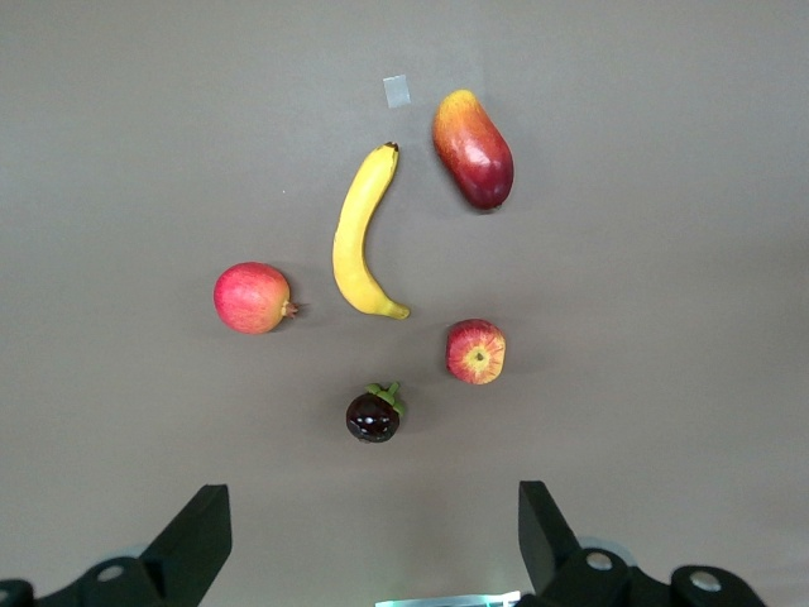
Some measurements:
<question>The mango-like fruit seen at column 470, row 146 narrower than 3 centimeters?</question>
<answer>no</answer>
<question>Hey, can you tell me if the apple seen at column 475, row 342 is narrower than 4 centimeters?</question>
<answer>no</answer>
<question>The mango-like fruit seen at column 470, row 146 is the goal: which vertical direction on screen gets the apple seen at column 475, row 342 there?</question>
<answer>up</answer>
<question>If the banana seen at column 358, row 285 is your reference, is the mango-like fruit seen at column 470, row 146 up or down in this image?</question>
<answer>up</answer>
